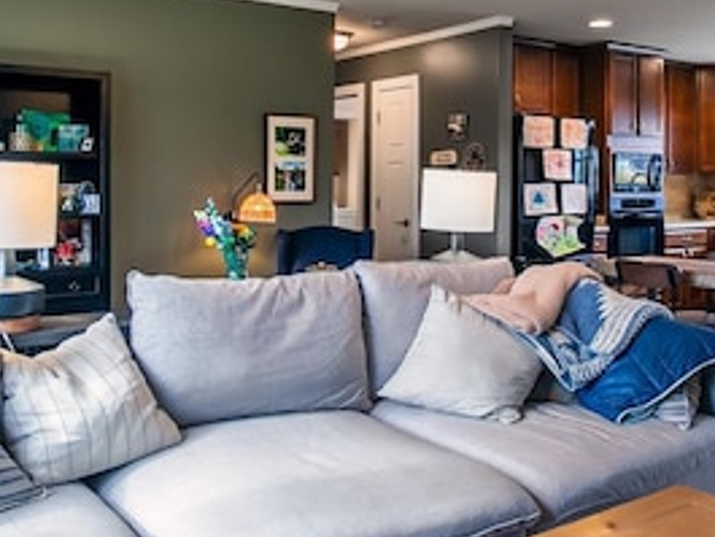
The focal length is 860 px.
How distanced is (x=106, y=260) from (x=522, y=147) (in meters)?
3.18

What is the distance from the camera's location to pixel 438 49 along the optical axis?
21.7 ft

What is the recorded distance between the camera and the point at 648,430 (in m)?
2.74

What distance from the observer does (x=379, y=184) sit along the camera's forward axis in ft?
23.9

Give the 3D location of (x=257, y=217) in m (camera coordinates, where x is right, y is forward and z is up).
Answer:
(-0.50, 4.32, 0.27)

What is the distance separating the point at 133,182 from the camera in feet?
16.2

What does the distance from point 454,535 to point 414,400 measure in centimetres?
83

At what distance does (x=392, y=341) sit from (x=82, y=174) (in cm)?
245

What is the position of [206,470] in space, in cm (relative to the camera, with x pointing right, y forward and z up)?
(-38, 222, -51)

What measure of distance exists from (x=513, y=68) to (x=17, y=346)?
15.8 ft

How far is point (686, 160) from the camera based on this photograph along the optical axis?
26.8ft

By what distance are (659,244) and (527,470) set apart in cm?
546

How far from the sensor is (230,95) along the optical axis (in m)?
5.27

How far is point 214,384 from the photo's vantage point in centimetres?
264

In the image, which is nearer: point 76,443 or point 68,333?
point 76,443

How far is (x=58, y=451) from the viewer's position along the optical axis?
221cm

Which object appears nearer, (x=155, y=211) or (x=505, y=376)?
(x=505, y=376)

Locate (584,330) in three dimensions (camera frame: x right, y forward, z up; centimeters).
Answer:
(81, 309, -22)

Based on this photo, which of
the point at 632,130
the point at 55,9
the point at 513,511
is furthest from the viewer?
the point at 632,130

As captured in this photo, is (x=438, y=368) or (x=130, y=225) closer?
(x=438, y=368)

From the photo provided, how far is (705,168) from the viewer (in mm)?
8203

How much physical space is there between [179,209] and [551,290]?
271 cm

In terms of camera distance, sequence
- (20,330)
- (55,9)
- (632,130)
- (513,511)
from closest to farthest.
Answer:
(513,511), (20,330), (55,9), (632,130)
